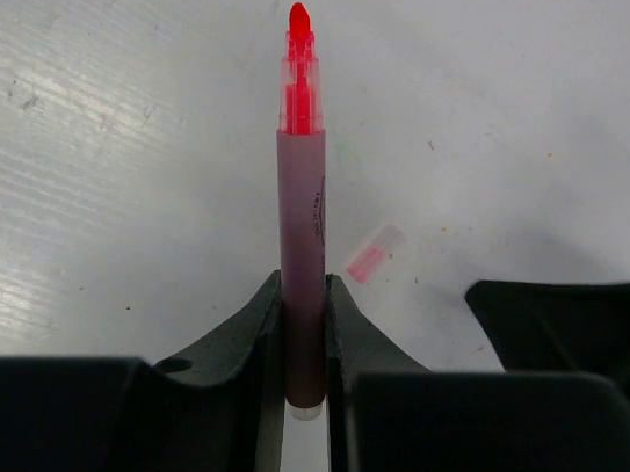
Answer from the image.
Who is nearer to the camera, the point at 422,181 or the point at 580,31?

the point at 422,181

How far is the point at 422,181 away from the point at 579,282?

approximately 0.17 metres

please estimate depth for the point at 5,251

approximately 0.21 metres

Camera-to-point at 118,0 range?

approximately 0.21 metres

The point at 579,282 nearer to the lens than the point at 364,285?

nope

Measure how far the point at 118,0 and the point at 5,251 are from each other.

approximately 0.13 metres

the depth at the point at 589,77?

approximately 0.34 metres

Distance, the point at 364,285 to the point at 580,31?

approximately 0.26 metres

